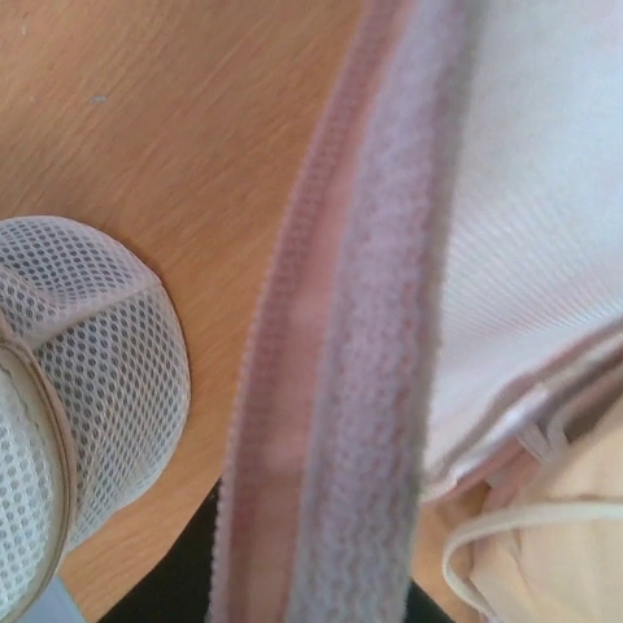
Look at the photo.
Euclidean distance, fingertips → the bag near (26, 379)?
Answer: roughly 104 millimetres
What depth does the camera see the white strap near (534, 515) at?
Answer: roughly 159 millimetres
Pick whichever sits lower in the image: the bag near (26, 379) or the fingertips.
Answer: the fingertips
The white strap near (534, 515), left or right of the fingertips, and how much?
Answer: right 80 millimetres
